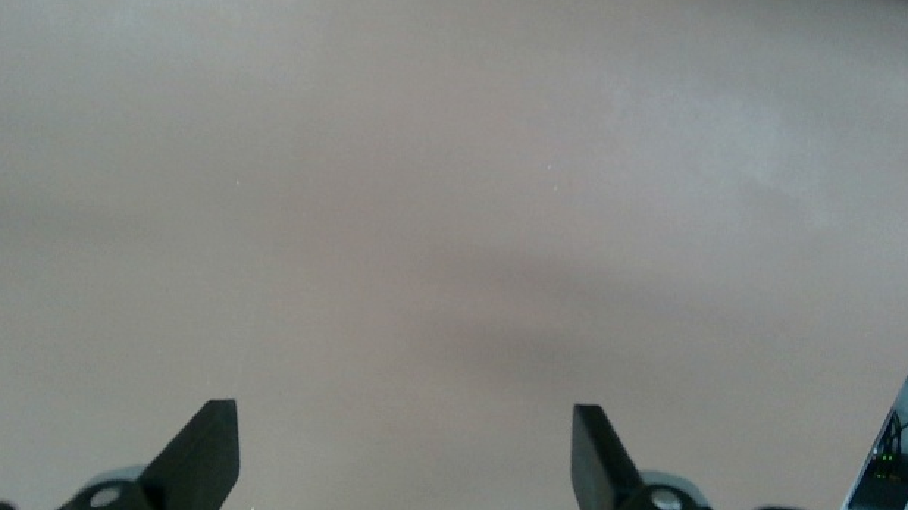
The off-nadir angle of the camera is 17 deg.
